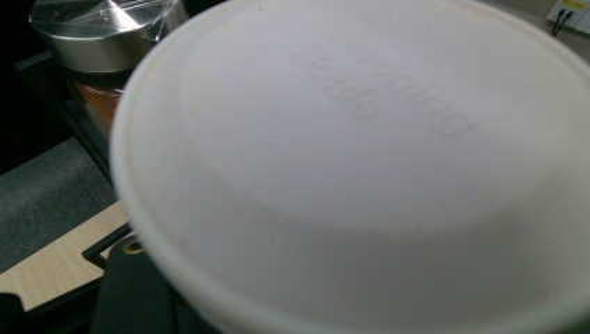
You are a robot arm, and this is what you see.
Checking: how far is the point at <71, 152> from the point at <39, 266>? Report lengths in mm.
I get 1122 mm.
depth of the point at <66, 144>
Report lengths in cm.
It's 141.2 cm away.
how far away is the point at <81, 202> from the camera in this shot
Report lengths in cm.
123.6 cm.
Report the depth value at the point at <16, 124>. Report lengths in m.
Approximately 1.155 m.
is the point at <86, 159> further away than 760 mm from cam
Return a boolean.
True
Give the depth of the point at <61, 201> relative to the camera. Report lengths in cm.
Close to 123.7 cm.
